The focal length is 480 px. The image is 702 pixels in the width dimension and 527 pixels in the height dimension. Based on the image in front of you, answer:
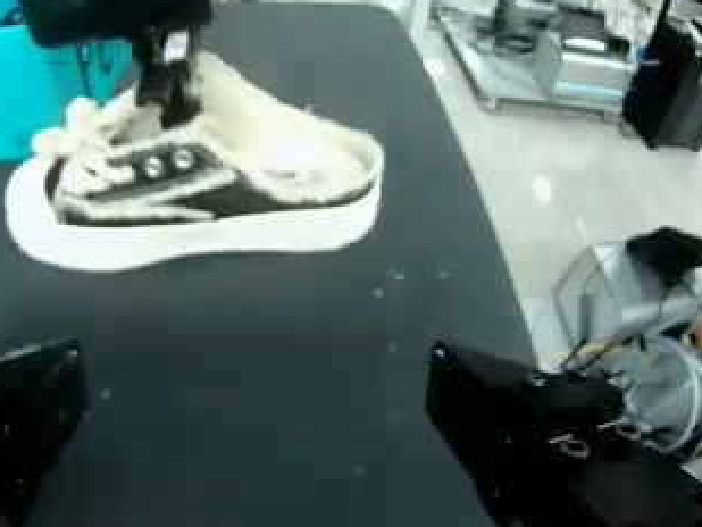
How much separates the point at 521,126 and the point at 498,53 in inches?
19.25

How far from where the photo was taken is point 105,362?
310 millimetres

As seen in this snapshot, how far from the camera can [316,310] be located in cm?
36.6

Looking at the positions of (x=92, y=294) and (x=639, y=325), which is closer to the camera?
(x=92, y=294)

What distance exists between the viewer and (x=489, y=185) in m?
1.584

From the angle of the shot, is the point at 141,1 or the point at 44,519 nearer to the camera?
the point at 141,1

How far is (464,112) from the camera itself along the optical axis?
1.836 metres

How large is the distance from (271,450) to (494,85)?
6.234 ft

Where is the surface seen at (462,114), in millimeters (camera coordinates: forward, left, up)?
(1826, -461, 572)

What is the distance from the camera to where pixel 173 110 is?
0.811ft

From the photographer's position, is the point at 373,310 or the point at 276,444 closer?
the point at 276,444

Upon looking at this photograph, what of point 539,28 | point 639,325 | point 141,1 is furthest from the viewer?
point 539,28

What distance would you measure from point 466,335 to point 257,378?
161 millimetres

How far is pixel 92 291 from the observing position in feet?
1.122

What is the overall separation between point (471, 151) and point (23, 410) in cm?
174.8

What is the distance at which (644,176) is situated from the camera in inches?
69.51

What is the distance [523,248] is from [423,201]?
1.066m

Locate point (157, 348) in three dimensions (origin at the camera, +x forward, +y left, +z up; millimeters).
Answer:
(325, 136, -65)

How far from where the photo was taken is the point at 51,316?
32.2 cm

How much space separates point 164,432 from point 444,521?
19.2 centimetres

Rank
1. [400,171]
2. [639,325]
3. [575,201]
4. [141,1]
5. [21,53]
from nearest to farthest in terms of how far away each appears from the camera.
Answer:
[141,1] < [21,53] < [400,171] < [639,325] < [575,201]

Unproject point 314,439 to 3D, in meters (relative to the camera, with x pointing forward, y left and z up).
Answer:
(0.305, 0.020, -0.117)

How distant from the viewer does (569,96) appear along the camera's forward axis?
72.78 inches
